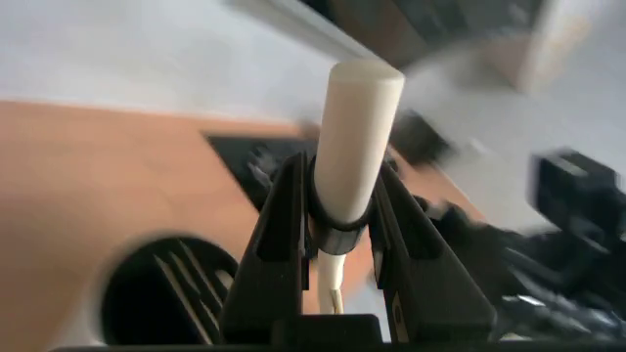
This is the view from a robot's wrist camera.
(1) Compute the depth of the spot at pixel x=21, y=169 in camera coordinates. Answer in inches. Number only.
Solution: 18.0
(2) What's the distance to the spot at pixel x=160, y=224 from the camera position in inches? Number only.
Solution: 21.9
(3) Estimate the depth separation of the spot at pixel x=493, y=96 relative to the spot at pixel x=98, y=164. Answer in inches. Number only.
Solution: 28.5
